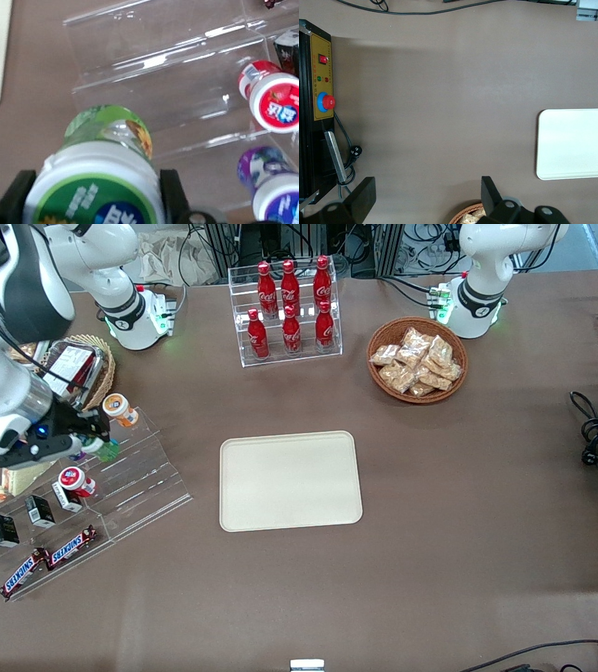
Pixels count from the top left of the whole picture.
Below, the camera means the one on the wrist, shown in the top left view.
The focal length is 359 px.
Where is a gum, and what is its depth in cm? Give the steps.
Position in the image: (97, 212)
Opposite edges: (28, 193), (160, 193)
Apparent size = 160 - 28 = 132 px
Actual size: about 4.9 cm
Distance from the camera = focal length * actual size / apparent size = 359 * 4.9 / 132 = 13.3 cm
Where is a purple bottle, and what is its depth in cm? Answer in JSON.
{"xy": [282, 194], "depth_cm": 28.2}
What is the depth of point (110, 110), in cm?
20.7
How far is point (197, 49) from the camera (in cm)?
49.3
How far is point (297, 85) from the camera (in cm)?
32.8
